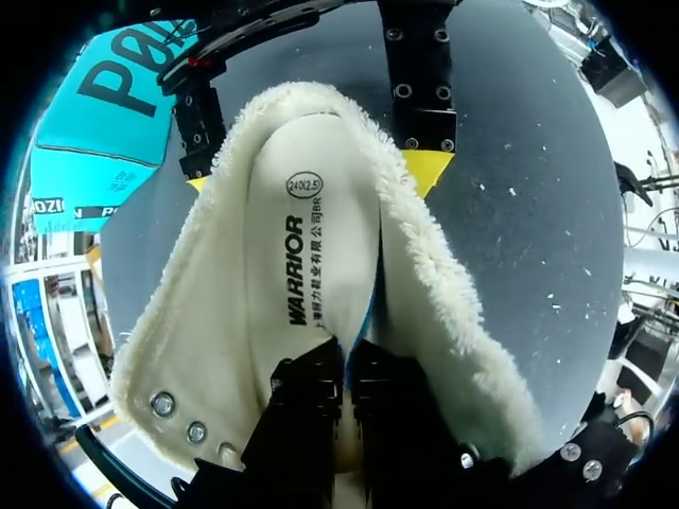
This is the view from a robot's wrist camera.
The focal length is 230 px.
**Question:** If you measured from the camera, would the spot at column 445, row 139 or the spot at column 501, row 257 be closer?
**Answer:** The spot at column 445, row 139

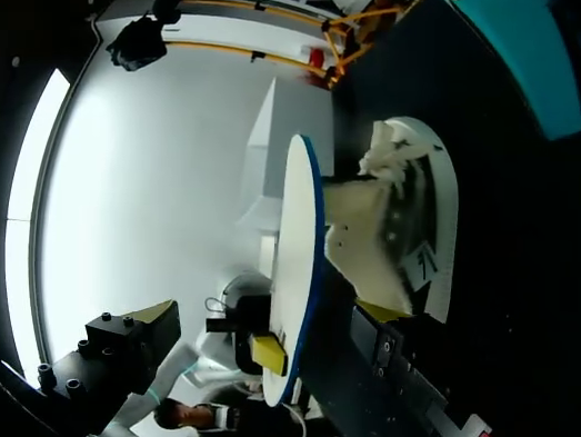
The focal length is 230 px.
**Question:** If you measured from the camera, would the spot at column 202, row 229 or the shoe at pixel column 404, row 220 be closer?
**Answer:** The shoe at pixel column 404, row 220

